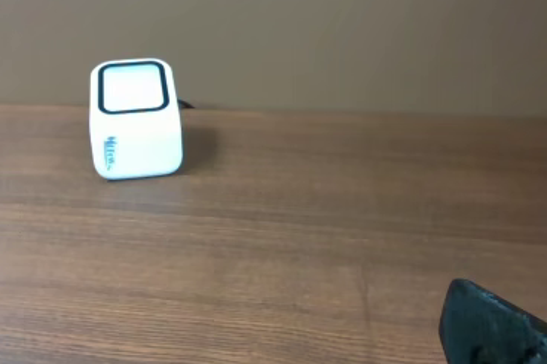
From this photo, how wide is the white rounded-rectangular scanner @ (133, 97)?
88 mm wide.
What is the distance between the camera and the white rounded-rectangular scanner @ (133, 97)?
I'd estimate 504 mm.
